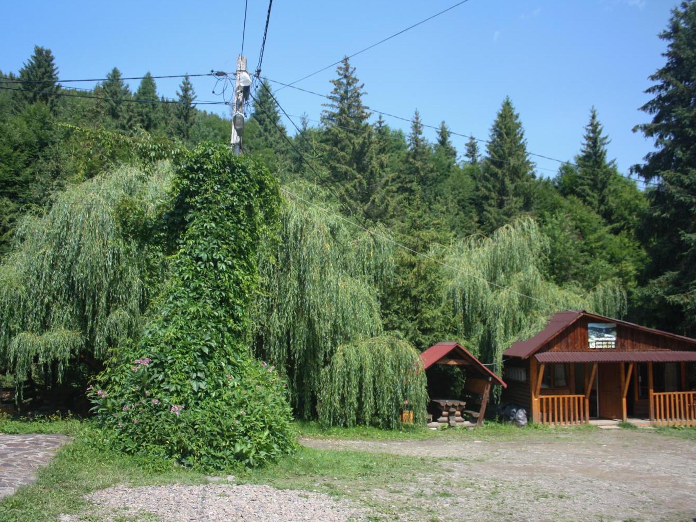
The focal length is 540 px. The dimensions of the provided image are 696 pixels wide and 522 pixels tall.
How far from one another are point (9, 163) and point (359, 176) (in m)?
19.4

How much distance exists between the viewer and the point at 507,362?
741 inches

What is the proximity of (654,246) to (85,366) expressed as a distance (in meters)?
21.5

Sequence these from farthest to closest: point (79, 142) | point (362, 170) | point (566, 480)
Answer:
point (362, 170) → point (79, 142) → point (566, 480)

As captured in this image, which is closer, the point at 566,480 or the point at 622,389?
the point at 566,480

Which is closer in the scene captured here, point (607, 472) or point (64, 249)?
point (607, 472)

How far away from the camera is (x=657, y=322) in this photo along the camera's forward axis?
22191mm

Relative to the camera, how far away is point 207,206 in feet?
31.6

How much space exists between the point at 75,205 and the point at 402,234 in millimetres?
11614

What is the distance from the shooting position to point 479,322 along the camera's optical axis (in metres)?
19.4

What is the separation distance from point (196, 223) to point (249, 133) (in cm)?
4745

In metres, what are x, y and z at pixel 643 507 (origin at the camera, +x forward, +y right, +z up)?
(7.67, 4.11, -3.43)

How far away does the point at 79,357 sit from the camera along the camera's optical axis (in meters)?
15.7

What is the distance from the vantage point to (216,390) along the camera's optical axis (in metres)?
8.49

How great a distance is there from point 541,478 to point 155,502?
6353 mm

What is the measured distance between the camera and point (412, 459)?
10.2 metres

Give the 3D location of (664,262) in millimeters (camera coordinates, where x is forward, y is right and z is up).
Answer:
(21610, 12396, -73)

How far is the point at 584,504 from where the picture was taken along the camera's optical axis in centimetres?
754

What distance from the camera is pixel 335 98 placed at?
39737 mm

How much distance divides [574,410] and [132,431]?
47.1ft

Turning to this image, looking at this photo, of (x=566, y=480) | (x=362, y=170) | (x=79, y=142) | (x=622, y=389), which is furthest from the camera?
(x=362, y=170)

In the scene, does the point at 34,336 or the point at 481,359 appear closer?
the point at 34,336

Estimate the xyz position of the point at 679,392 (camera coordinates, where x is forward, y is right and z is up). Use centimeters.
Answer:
(1836, 1102, -438)
